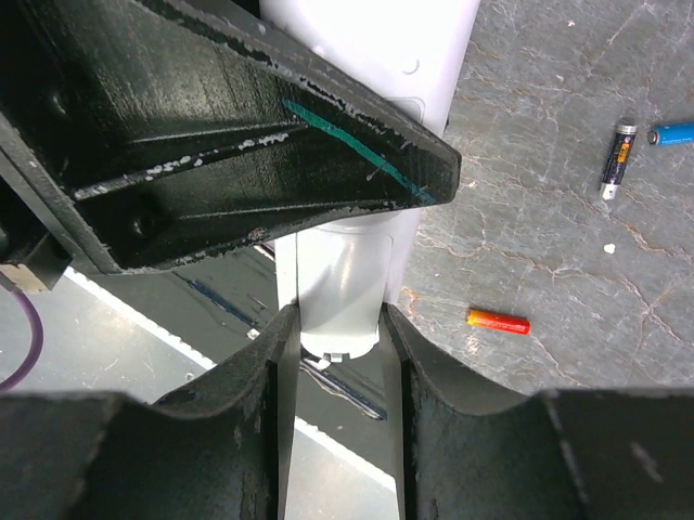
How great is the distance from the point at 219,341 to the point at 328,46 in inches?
11.78

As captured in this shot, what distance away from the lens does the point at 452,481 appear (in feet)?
0.212

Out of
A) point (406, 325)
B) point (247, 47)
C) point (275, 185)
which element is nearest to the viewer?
point (247, 47)

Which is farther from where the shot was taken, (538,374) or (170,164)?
(538,374)

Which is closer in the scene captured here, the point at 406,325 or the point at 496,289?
the point at 406,325

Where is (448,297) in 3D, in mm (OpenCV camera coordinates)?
(73, 26, 301)

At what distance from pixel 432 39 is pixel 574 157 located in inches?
8.08

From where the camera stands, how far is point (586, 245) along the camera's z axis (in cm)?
27.0

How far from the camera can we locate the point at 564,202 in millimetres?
260

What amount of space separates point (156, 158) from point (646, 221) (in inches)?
11.13

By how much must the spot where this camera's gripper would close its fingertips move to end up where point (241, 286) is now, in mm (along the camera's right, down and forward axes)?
(-76, 1, 170)

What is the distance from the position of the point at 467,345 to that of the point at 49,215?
0.940ft

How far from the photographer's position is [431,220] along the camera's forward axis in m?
0.277

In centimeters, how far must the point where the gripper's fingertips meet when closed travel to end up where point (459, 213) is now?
15.2

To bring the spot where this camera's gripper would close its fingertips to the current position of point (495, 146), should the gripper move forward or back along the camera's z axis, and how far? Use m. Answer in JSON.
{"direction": "forward", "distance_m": 0.102}

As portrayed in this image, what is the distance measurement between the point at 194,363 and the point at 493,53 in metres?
0.317

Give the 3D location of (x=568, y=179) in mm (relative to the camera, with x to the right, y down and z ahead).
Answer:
(135, -49, 254)

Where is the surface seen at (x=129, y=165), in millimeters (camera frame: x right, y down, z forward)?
(-44, -19, 85)

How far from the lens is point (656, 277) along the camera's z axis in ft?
0.895

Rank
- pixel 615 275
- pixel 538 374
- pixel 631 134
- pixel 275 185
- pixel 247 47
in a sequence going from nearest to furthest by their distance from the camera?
pixel 247 47 → pixel 275 185 → pixel 631 134 → pixel 615 275 → pixel 538 374

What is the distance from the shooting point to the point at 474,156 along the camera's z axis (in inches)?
10.07

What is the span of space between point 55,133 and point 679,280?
13.17 inches

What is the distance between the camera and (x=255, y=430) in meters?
0.082

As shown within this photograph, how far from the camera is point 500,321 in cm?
29.4

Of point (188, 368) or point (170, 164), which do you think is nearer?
point (170, 164)

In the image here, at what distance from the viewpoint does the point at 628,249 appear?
26.8 centimetres

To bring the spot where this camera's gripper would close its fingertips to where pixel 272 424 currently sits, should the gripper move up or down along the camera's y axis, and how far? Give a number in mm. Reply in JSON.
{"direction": "down", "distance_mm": 21}
